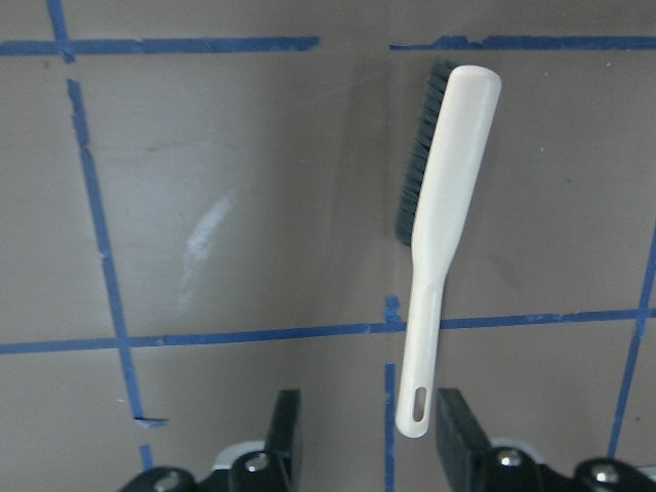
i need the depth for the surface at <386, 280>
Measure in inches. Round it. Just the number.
17

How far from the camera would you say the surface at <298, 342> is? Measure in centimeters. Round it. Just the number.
43

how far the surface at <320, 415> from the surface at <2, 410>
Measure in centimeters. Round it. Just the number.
29

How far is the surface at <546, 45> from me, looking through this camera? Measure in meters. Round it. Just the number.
0.37

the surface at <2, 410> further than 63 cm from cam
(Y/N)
N

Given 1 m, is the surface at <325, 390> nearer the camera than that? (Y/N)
Y

